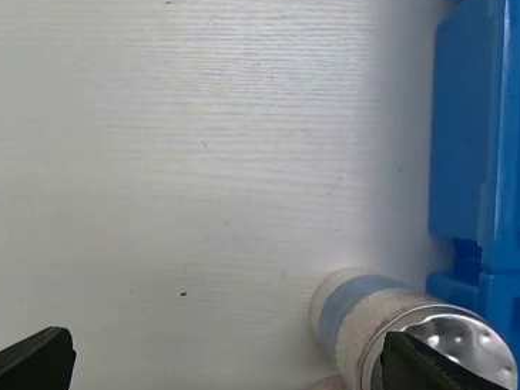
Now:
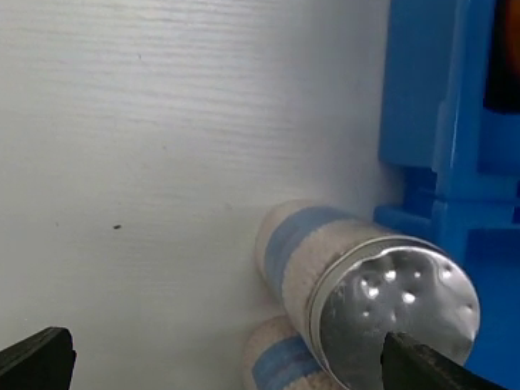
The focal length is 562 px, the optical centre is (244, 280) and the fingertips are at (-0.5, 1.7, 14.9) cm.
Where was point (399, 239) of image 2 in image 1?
[442, 307]
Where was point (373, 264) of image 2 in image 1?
[418, 329]
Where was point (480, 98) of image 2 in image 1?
[518, 180]
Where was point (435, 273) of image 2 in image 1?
[474, 339]
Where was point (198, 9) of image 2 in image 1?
[256, 103]
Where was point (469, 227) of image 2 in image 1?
[514, 294]
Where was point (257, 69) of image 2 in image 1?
[308, 152]
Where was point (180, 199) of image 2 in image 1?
[240, 269]
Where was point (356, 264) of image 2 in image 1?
[402, 330]
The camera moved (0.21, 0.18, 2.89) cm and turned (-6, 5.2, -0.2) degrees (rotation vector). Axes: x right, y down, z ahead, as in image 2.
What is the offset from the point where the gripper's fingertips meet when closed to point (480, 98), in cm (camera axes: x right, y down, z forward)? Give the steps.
In image 1: (518, 180)
Lens distortion: small
Corrected for the turn = (518, 180) rotated by (6, -5.2, 0.2) degrees = (463, 124)
Shift in y = 124 - 98 = 26 px
Pixels from centre = 124 - 280 = -156 px
Depth = (focal length * move down - pixels from centre * move ahead) / shift = (562 * 0.18 - (-156) * 2.89) / 26 = (101.16 - (-450.84)) / 26 = 552 / 26 = 21.2 cm
Right of the camera = (x - centre x) * depth / focal length = (480 - 244) * 21.2 / 562 = 8.9 cm
Down from the camera = (y - centre y) * depth / focal length = (98 - 280) * 21.2 / 562 = -6.9 cm
From the fingertips = (right, down, depth) - fingertips = (8.9, -6.9, 21.2) - (-0.5, 1.7, 14.9) = (9.4, -8.6, 6.3) cm
If I closed now, would that point be between the fingertips? no
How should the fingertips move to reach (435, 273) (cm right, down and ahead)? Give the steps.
In image 1: (474, 339)
Lens distortion: small
Corrected for the turn = (474, 339) rotated by (6, -5.2, 0.2) degrees = (415, 280)
Shift in x = 415 - 435 = -20 px
Pixels from centre = 415 - 244 = 171 px
Depth = (focal length * move right - pixels from centre * move ahead) / shift = (562 * 0.21 - 171 * 2.89) / (-20) = (118.02 - 494.19) / (-20) = -376.17 / (-20) = 18.8 cm
Right of the camera = (x - centre x) * depth / focal length = (435 - 244) * 18.8 / 562 = 6.4 cm
Down from the camera = (y - centre y) * depth / focal length = (273 - 280) * 18.8 / 562 = -0.2 cm
From the fingertips = (right, down, depth) - fingertips = (6.4, -0.2, 18.8) - (-0.5, 1.7, 14.9) = (6.9, -1.9, 3.9) cm
If I closed now, would that point be between the fingertips? no
